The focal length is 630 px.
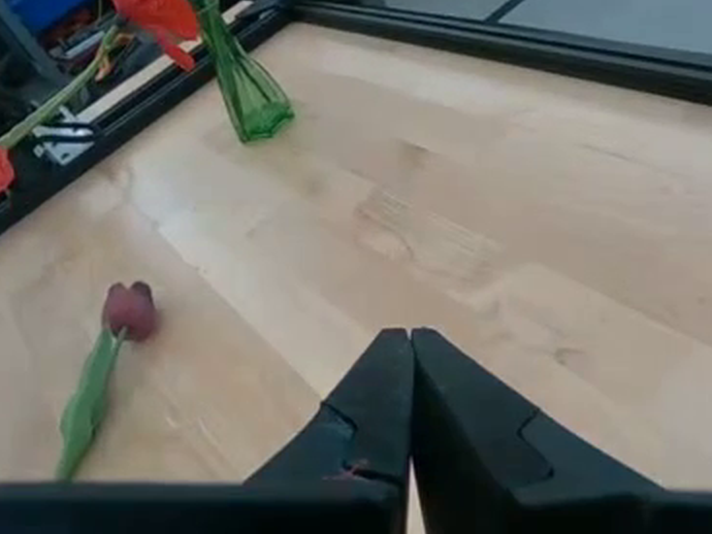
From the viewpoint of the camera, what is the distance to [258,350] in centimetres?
40.2

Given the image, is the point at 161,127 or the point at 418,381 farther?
the point at 161,127

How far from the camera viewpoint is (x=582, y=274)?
34.4cm

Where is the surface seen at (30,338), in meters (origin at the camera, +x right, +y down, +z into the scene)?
(-0.268, 0.059, 0.514)

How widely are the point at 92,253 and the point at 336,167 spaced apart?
0.804ft

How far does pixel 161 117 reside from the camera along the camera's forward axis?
733 mm

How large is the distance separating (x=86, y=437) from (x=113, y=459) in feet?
0.096

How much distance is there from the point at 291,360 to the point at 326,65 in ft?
1.245

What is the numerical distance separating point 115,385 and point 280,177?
214mm

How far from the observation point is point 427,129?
49.8cm

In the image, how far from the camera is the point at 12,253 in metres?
0.638

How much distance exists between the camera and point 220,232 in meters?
0.513

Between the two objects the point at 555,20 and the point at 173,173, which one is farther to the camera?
the point at 555,20

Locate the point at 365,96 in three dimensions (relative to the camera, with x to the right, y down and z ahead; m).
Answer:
(0.009, -0.158, 0.574)

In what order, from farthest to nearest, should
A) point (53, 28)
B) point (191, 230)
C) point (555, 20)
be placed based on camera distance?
1. point (53, 28)
2. point (555, 20)
3. point (191, 230)

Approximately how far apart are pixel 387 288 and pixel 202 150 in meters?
0.321

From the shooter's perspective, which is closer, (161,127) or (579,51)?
(579,51)

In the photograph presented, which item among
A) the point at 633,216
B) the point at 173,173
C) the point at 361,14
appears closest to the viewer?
the point at 633,216

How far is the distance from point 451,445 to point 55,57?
3985 mm

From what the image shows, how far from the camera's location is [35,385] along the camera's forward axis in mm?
468

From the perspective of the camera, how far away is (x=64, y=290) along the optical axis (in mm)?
545

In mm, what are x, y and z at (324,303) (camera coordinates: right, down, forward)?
(-20, 24, 408)

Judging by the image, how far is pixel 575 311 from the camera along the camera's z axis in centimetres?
33.1
